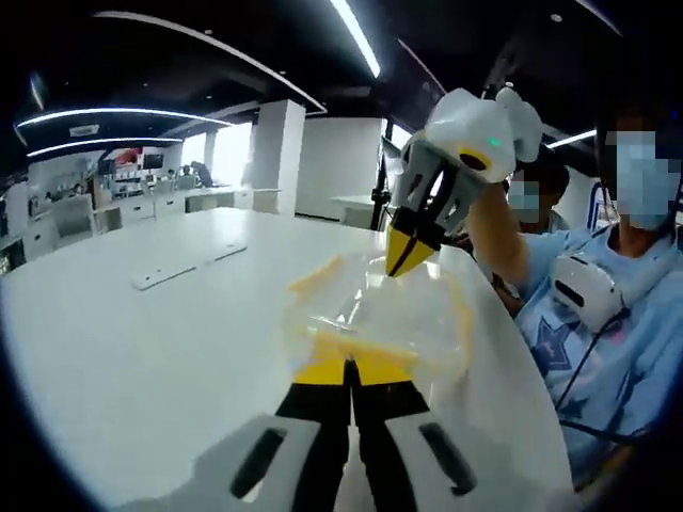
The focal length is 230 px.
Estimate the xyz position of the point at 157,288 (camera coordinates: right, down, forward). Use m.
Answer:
(-0.297, 0.052, 0.255)

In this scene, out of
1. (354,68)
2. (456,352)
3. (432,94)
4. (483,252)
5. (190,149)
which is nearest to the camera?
(456,352)

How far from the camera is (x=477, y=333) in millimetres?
258

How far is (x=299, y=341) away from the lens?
0.22 meters

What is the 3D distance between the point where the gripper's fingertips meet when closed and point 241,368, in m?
0.12

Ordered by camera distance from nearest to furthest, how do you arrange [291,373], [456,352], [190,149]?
[291,373]
[456,352]
[190,149]

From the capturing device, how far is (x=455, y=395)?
0.16 metres

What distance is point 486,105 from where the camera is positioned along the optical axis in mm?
110

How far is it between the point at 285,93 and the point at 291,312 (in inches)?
188.13

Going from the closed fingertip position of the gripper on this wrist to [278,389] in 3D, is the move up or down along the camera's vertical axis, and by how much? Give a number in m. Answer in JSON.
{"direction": "down", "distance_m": 0.061}

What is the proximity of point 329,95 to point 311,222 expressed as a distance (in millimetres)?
4280

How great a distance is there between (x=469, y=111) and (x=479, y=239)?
24.8cm

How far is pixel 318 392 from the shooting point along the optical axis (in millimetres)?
73

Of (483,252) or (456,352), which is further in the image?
(483,252)

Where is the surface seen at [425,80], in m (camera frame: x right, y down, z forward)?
(0.372, -0.834, 0.786)

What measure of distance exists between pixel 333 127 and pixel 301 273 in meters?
5.09

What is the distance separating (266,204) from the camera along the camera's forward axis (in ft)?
13.44

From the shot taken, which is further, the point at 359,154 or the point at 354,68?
the point at 359,154

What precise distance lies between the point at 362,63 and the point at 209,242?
357.5cm

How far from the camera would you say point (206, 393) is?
0.429ft

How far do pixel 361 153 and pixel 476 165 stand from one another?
4.88 m

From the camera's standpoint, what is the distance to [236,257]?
16.90 inches

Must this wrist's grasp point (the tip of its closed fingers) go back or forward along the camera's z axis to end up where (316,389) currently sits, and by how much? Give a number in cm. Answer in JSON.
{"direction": "back", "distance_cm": 5.0}

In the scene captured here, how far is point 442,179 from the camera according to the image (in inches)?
7.63

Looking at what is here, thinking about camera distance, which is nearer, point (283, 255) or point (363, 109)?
point (283, 255)

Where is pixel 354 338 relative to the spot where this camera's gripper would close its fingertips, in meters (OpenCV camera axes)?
(0.011, 0.042, 0.114)

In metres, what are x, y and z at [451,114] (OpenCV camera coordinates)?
(0.073, -0.098, 0.122)
